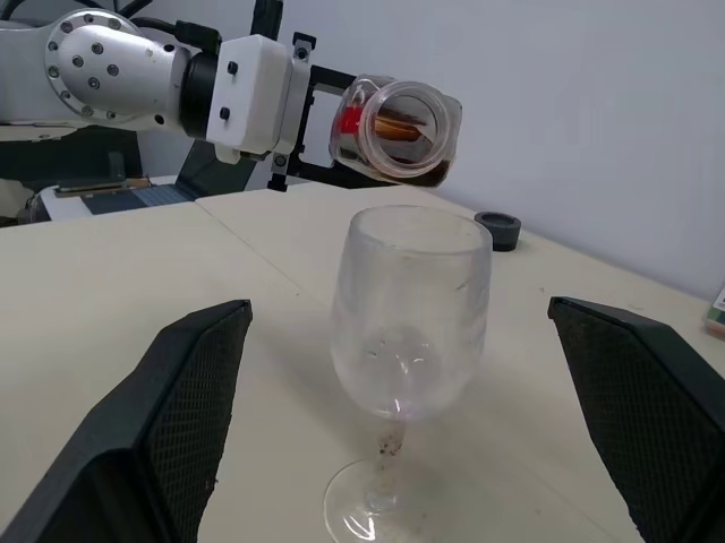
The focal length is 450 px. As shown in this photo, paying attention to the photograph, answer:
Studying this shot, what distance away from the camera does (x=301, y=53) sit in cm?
22.5

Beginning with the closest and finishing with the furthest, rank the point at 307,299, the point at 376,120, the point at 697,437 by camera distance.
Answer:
the point at 697,437 → the point at 376,120 → the point at 307,299

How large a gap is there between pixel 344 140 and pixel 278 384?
8.16 inches

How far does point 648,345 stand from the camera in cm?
7.2

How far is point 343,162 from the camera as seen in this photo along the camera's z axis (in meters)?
0.228

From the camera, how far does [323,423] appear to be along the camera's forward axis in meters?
0.315

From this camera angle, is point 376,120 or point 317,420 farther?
point 317,420

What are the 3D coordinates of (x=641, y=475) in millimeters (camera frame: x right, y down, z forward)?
(45, 32, 71)

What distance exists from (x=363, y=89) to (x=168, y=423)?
0.185 meters

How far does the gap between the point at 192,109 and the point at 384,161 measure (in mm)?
119

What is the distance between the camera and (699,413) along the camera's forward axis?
61mm

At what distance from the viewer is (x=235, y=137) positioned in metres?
0.221

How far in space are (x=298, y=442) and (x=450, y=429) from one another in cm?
10.5

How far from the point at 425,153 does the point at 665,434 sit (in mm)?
164

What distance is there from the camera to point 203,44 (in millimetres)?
246

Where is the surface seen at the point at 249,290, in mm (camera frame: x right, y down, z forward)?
(-113, 17, 475)

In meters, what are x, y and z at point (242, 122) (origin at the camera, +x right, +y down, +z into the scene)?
(-0.055, -0.073, 0.217)

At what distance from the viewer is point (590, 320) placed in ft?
0.287

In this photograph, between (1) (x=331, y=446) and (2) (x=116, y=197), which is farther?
(2) (x=116, y=197)

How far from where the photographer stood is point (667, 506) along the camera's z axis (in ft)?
0.215

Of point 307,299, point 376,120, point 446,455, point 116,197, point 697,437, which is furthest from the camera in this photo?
point 116,197

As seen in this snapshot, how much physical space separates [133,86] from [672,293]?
590mm
